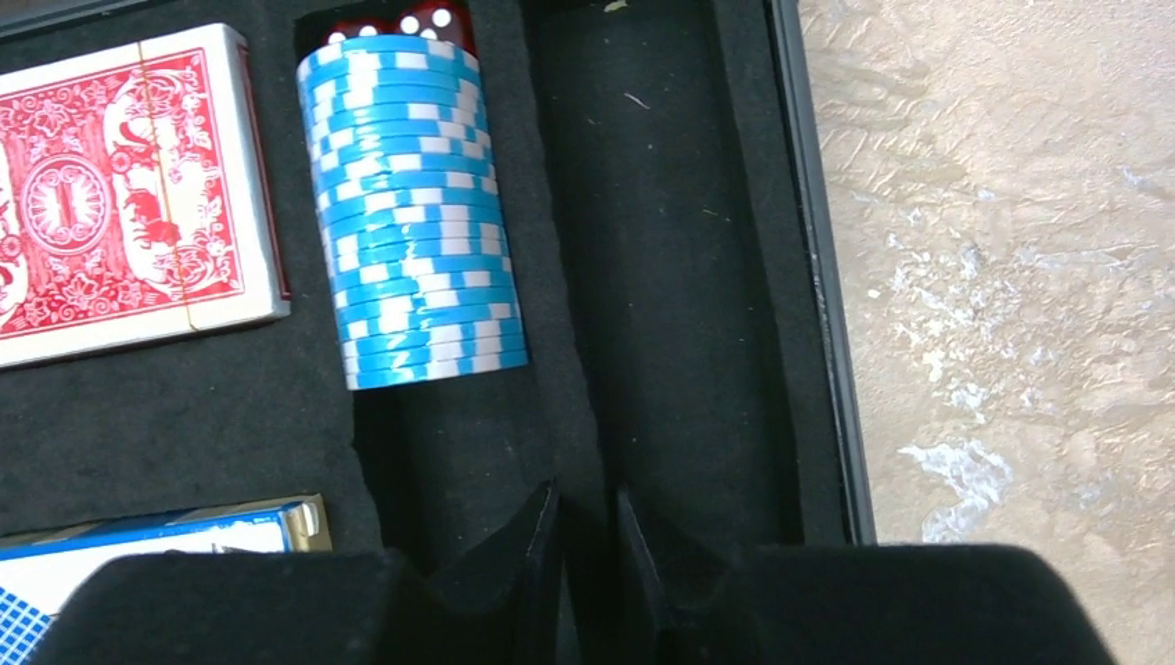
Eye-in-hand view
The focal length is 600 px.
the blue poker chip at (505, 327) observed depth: 4.9 inches
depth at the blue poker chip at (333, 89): 4.6 inches
